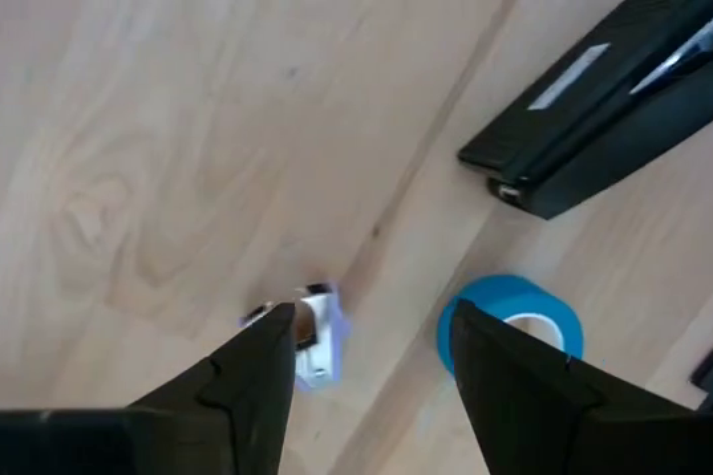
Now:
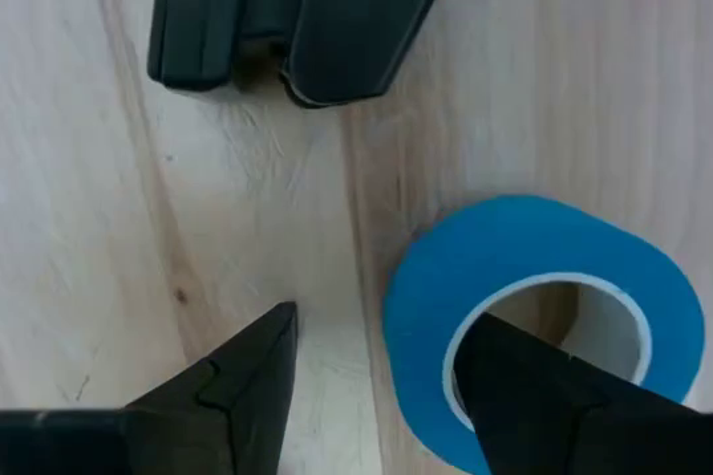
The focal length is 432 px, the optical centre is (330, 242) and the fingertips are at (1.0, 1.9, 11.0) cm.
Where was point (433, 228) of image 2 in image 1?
[475, 282]
